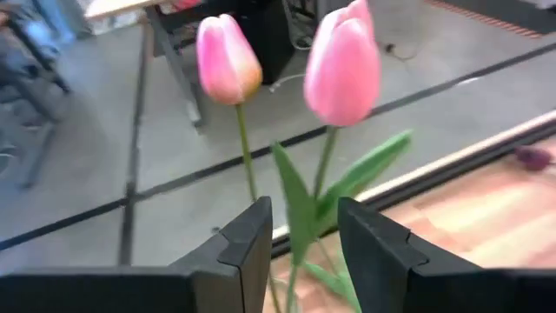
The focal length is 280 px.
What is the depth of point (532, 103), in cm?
167.5
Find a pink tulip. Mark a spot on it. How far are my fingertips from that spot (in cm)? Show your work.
Where the fingertips would meet: pixel (306, 208), depth ≈ 11.0 cm
Pink tulip: pixel (230, 72), depth ≈ 14.5 cm
Forward = object depth - fingertip depth = 14.5 - 11.0 = 3.5 cm
Right of the fingertips ≈ -3.6 cm
Down from the fingertips ≈ -6.4 cm
Straight-line distance = √(forward² + right² + down²) = √(3.5² + (-3.6)² + (-6.4)²) = 8.1 cm
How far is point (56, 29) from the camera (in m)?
3.903
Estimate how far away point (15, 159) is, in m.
2.128
